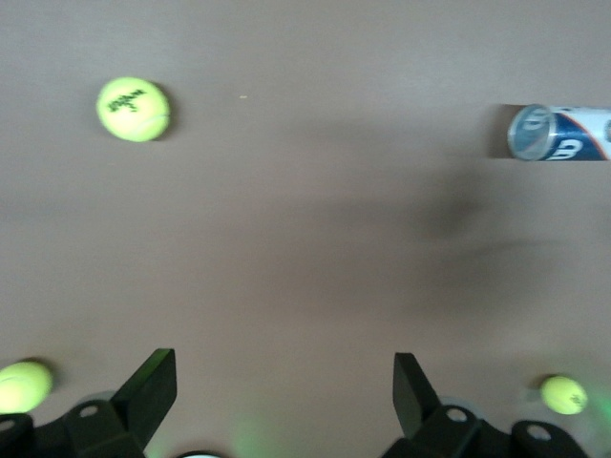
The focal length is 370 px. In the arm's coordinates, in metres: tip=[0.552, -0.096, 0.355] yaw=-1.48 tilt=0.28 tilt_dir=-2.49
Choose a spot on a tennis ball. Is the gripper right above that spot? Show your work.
Tennis ball: at (132, 107)
Going straight down, the gripper lands at: (258, 196)
Error right in the image ≈ -0.126 m
Error up in the image ≈ 0.118 m
Image right, in the arm's axes = (cos(yaw), sin(yaw)) = (cos(-1.48), sin(-1.48)) = (0.091, -0.996)
Image up, in the arm's axes = (-sin(yaw), cos(yaw)) = (0.996, 0.091)
Move = error right × image right + error up × image up = -0.126 × (0.091, -0.996) + 0.118 × (0.996, 0.091) = (0.106, 0.136) m
Goal = tip + move = (0.552, -0.096) + (0.106, 0.136) = (0.658, 0.040) m
Length of the move = √(0.106² + 0.136²) = 0.172 m
Lined up (within 0.02 m)? 0.172 ≥ 0.02, so no
